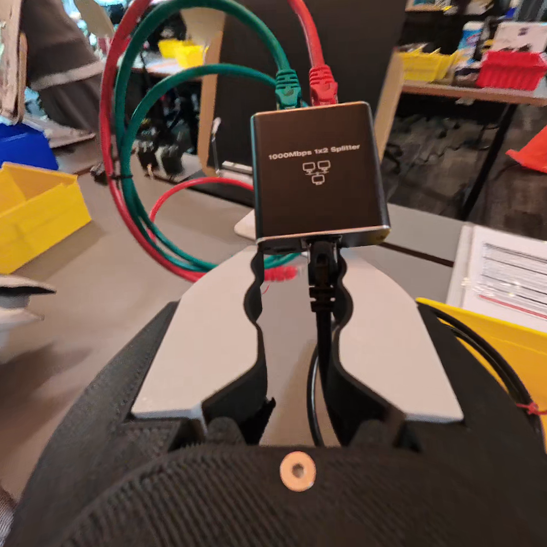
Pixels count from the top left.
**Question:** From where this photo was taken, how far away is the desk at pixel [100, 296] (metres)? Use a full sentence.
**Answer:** The depth of the desk at pixel [100, 296] is 0.535 metres.

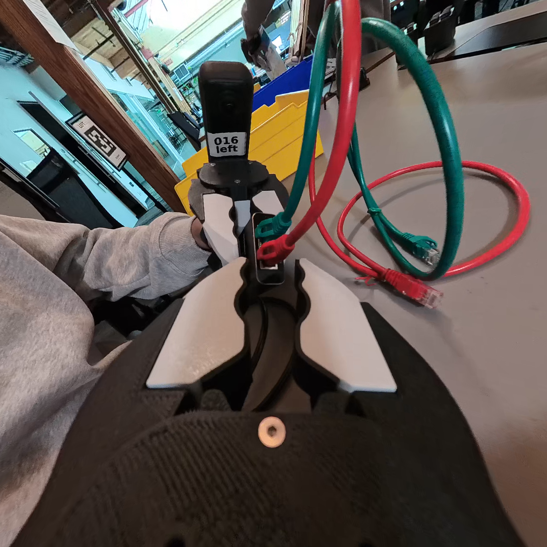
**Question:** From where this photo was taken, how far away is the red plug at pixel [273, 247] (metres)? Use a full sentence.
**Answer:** The depth of the red plug at pixel [273, 247] is 0.140 metres.

